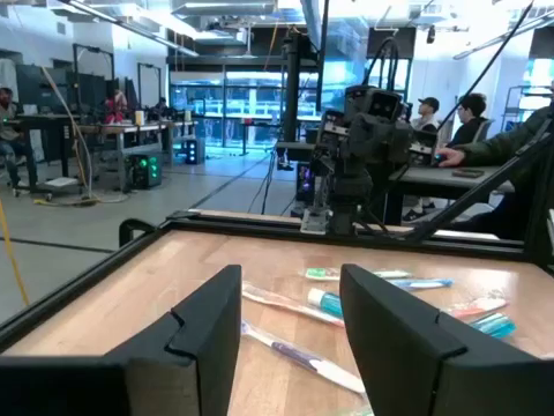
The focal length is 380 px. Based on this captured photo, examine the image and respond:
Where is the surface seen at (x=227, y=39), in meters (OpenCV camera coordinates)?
(-0.692, -2.334, 5.181)

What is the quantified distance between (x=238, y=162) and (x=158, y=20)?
2.203 m

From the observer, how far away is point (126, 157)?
452.5 centimetres

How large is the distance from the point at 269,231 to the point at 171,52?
5.206 meters

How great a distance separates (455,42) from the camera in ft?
15.610

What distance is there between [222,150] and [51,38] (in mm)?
2779

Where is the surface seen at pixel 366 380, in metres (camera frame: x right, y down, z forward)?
(0.021, 0.041, 0.089)

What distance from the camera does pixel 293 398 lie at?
342mm

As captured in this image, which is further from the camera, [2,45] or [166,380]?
[2,45]

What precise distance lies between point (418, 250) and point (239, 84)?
16.182ft

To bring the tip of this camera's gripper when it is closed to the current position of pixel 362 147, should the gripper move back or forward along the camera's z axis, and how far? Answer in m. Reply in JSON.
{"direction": "forward", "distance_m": 0.464}

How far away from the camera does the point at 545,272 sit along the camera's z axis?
0.677 m

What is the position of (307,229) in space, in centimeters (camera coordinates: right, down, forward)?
(6.2, 4.5, 78.5)

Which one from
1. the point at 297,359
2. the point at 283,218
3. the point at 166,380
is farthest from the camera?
the point at 283,218

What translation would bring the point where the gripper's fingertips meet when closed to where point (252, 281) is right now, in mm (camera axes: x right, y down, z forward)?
(-43, 92, 463)

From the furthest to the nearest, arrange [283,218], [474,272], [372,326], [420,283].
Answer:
[283,218] > [474,272] > [420,283] > [372,326]

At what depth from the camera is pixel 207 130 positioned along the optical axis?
213.42 inches

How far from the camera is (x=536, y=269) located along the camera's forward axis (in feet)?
2.229

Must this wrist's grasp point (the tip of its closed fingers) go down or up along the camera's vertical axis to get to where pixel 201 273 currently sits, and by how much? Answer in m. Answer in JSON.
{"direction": "down", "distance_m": 0.084}

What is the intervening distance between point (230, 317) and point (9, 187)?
17.742 feet

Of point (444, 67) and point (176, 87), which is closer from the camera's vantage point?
point (444, 67)

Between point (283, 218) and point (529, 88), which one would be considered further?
point (529, 88)

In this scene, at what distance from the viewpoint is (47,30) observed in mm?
4896

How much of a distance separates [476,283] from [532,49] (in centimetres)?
543.8

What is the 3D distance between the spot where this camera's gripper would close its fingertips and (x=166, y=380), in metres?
0.067

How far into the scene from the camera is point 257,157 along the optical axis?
17.919 ft

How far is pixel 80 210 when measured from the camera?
3.766 m
